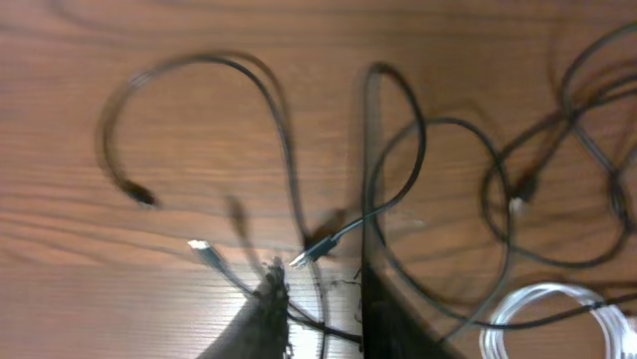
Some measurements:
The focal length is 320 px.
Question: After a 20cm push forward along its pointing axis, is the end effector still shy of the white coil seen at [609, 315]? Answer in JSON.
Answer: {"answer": false}

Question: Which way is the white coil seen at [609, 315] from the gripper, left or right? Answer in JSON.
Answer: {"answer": "right"}

